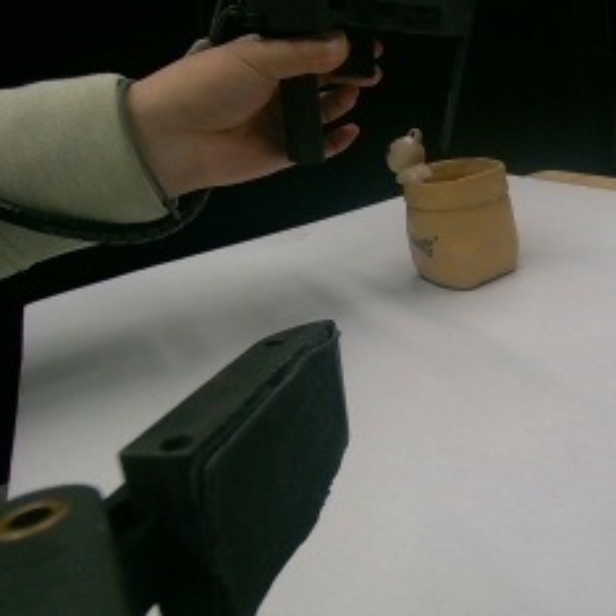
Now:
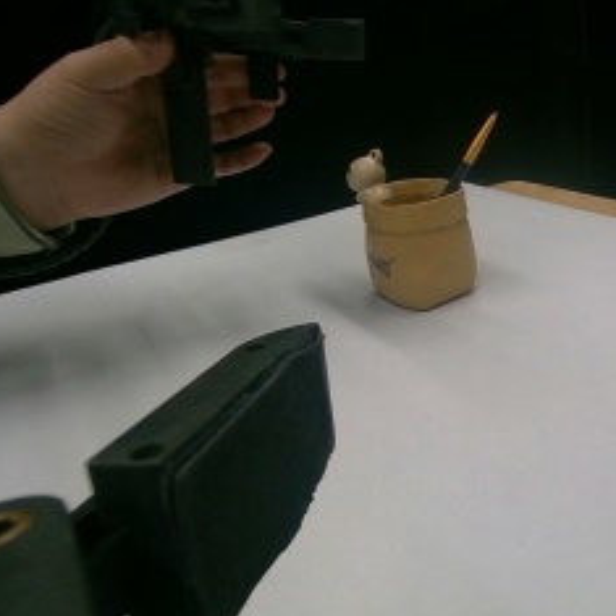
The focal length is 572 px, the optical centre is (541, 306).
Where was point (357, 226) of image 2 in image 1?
[400, 210]
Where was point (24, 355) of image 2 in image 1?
[83, 345]
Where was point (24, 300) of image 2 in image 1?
[80, 297]
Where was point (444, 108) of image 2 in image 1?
[472, 104]
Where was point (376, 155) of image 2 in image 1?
[415, 135]
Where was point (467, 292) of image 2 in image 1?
[510, 271]
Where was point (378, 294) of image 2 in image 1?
[421, 276]
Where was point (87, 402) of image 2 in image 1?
[144, 385]
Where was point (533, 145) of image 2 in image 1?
[561, 138]
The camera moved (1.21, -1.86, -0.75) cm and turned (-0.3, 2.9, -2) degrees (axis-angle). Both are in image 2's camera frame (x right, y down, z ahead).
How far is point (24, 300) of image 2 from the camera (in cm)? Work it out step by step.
In image 1: (80, 297)
Lens distortion: small
Without the rotation = (80, 297) rotated by (0.3, -2.9, 2) degrees = (31, 276)
Parallax in y = 276 - 300 = -24 px
Pixels from centre = 276 - 306 = -30 px
Depth = (focal length * move down - pixels from centre * move ahead) / parallax = (572 * (-1.86) - (-30) * (-0.75)) / (-24) = (-1063.92 - 22.5) / (-24) = -1086.42 / (-24) = 45.3 cm
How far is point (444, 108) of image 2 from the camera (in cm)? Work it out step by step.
In image 1: (472, 104)
Lens distortion: small
Without the rotation = (472, 104) rotated by (0.3, -2.9, 2) degrees = (450, 96)
Parallax in y = 96 - 108 = -12 px
Pixels from centre = 96 - 306 = -210 px
Depth = (focal length * move down - pixels from centre * move ahead) / parallax = (572 * (-1.86) - (-210) * (-0.75)) / (-12) = (-1063.92 - 157.5) / (-12) = -1221.42 / (-12) = 101.8 cm
